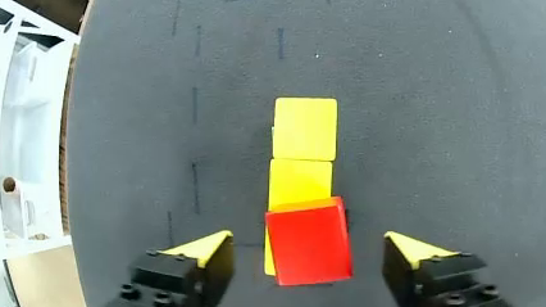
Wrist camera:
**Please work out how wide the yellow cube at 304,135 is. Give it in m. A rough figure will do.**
About 0.03 m, judging by the image.

